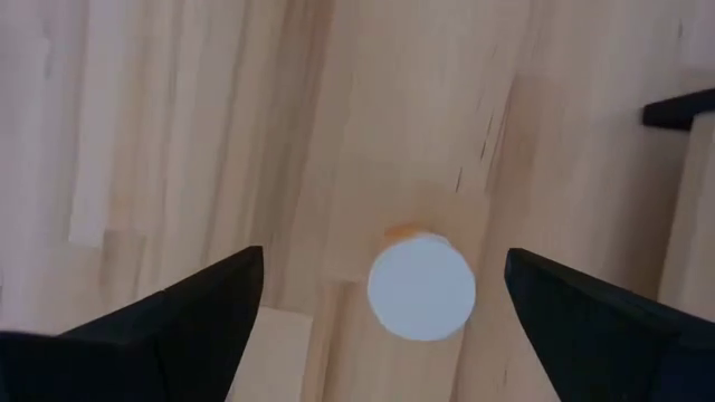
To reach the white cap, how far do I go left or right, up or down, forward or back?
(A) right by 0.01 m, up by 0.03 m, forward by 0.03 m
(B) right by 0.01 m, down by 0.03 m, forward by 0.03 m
B
